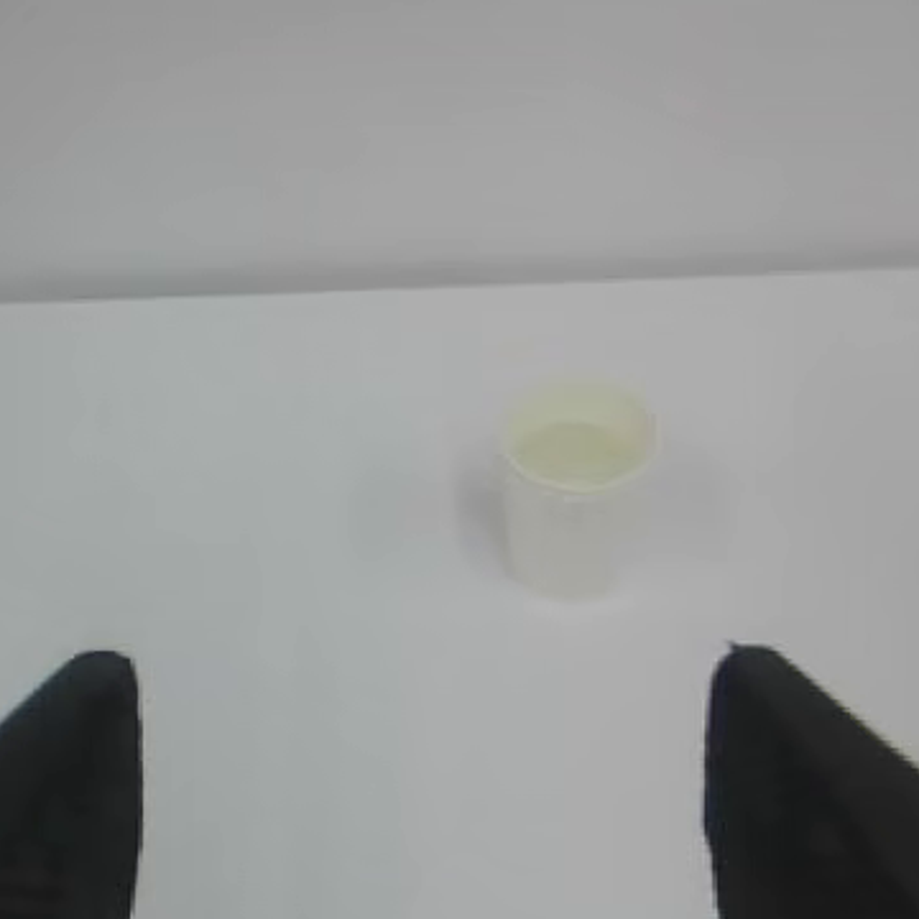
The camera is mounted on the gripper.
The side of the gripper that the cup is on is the right.
